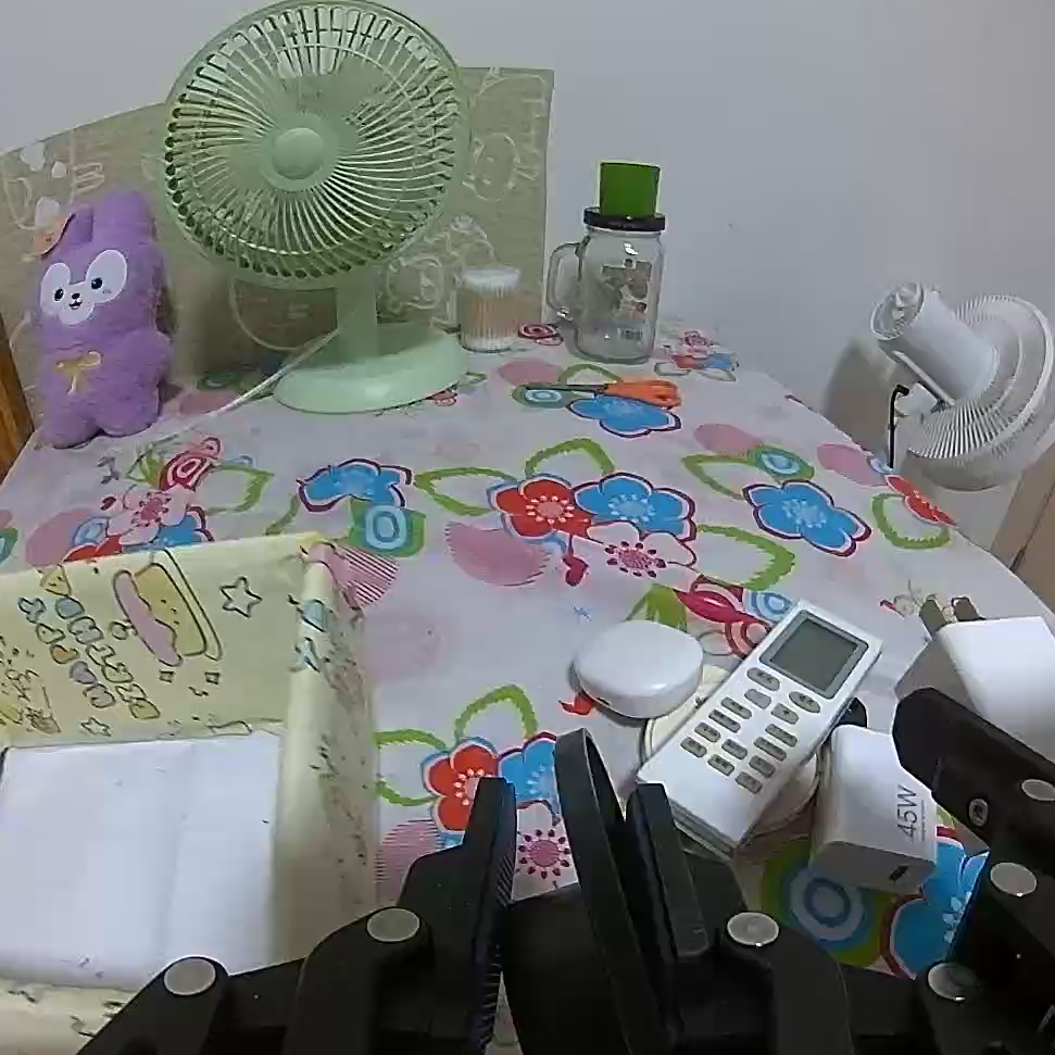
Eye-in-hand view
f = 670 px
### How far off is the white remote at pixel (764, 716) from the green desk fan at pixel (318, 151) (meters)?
0.401

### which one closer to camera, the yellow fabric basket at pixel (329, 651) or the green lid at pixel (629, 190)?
yellow fabric basket

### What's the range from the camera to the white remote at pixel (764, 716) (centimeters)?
24.0

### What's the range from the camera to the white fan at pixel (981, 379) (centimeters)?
67.3

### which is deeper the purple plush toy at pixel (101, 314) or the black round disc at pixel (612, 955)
purple plush toy

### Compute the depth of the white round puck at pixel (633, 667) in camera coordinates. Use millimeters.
267

